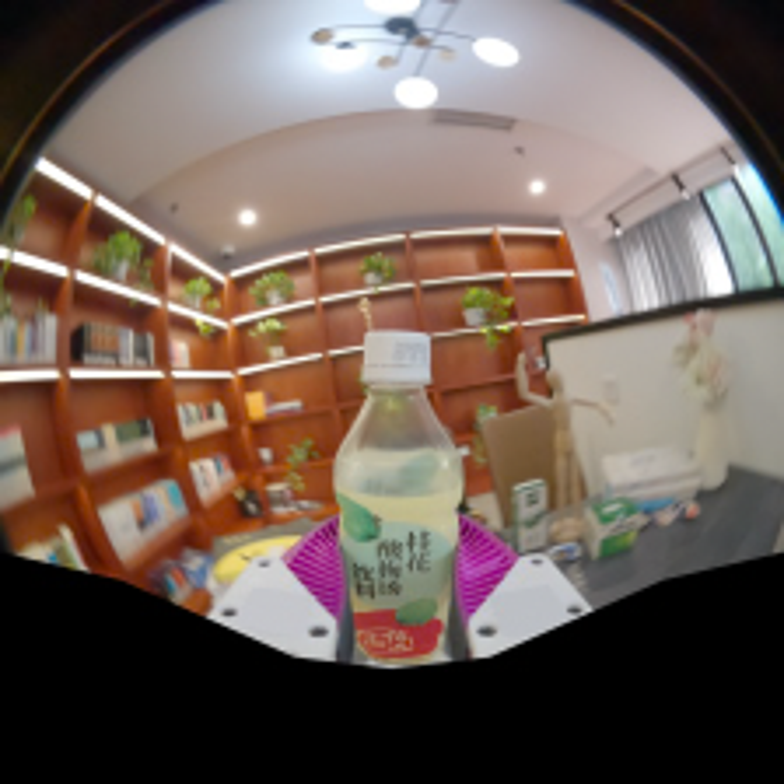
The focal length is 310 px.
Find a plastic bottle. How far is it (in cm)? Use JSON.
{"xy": [397, 474], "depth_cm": 9.9}
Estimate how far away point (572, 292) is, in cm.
246.4
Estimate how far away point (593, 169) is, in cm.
149.2
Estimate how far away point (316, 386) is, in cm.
257.2
